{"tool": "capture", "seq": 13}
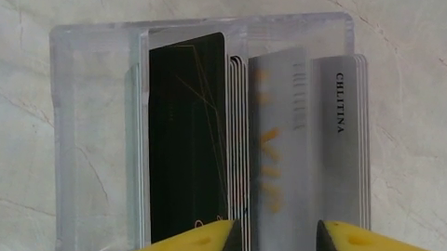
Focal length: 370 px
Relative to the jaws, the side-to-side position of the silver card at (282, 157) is 1 mm to the right.
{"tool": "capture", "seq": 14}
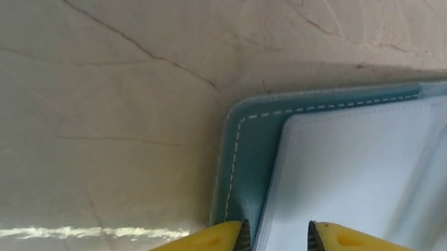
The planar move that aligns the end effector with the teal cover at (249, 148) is 7 mm to the left and 28 mm up.
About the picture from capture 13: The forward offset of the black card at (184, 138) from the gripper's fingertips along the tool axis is 35 mm.
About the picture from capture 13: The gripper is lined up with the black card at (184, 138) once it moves 31 mm to the left and 9 mm up.
